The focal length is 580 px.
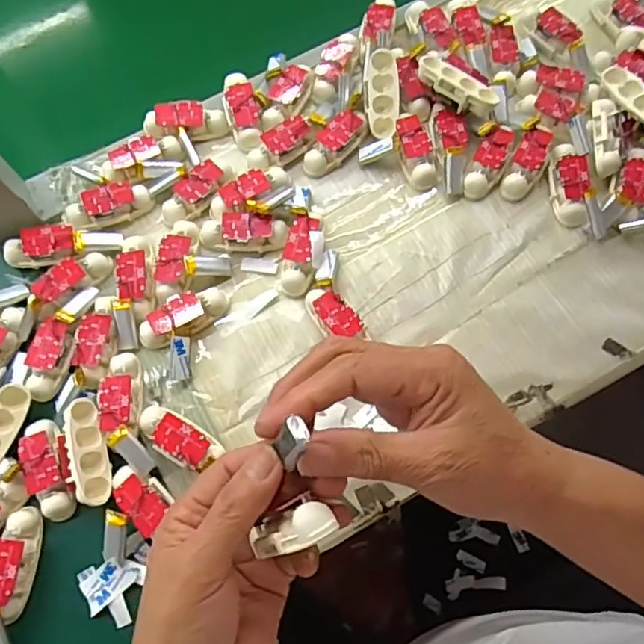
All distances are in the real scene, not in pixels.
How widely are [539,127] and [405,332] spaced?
0.630ft

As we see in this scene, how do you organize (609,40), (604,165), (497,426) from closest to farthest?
(497,426)
(604,165)
(609,40)

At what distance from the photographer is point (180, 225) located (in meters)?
0.422

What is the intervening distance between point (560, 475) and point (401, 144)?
27.0cm

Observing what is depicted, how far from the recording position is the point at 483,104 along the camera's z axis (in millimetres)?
422

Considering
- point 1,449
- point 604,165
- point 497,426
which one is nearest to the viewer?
point 497,426

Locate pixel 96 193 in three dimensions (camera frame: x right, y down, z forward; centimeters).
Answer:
(-16.4, -9.3, 42.2)

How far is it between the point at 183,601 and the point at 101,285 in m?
0.254

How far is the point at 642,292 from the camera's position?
409 mm

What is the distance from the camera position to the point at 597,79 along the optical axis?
17.90 inches

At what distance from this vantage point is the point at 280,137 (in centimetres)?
43.6

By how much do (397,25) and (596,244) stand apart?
0.243 meters

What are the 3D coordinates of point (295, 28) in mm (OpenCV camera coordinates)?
(-39, -431, 856)

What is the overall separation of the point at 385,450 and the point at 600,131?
0.317 metres

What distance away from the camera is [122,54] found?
0.818 m

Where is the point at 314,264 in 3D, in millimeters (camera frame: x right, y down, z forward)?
(-5, -40, 403)

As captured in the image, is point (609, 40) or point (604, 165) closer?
point (604, 165)

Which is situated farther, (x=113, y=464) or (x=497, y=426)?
(x=113, y=464)

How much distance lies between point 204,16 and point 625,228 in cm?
68.0

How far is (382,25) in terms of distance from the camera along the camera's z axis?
18.23 inches

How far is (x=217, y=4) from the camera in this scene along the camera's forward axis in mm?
831

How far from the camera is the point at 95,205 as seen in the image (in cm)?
41.9

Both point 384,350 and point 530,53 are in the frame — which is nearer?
point 384,350
